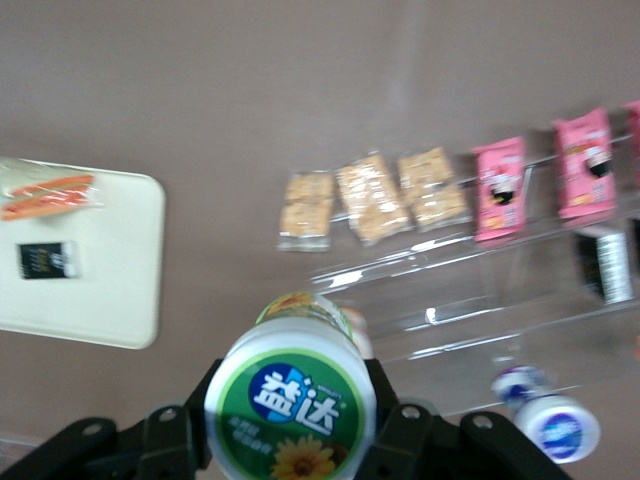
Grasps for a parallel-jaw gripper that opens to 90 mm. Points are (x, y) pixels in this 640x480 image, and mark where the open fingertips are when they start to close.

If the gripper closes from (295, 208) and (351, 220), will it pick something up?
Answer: No

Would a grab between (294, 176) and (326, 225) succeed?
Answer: No

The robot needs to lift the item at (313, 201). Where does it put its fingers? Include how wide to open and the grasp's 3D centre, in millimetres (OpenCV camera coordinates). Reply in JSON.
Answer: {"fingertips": [[278, 206], [338, 212]], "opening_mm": 82, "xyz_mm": [-22, -42, 527]}

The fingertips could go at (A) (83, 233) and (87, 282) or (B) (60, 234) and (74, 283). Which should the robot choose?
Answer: B

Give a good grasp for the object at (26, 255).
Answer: [[50, 234], [55, 282]]

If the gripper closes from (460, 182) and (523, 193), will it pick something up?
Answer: Yes

